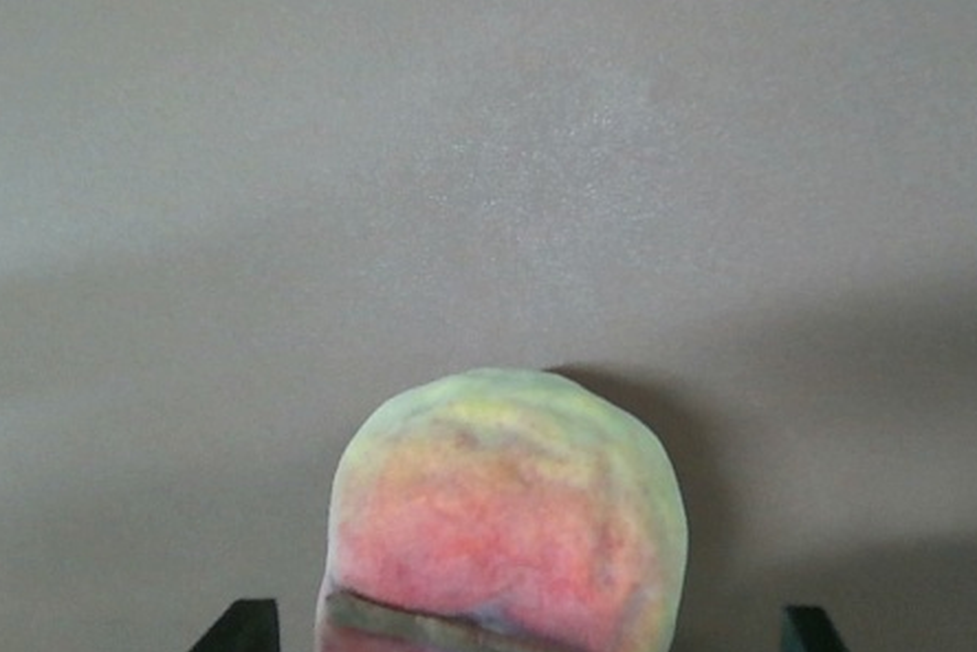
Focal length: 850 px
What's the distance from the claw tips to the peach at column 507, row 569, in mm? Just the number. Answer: 26
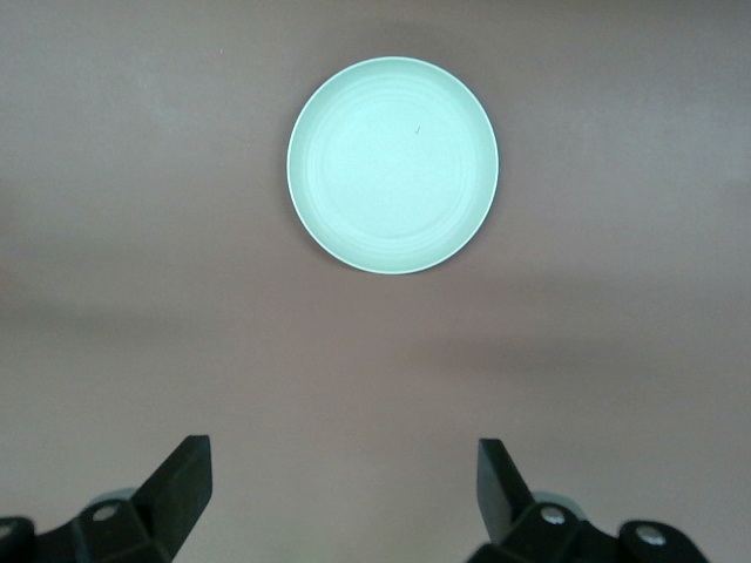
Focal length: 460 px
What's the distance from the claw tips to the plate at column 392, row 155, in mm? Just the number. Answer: 394
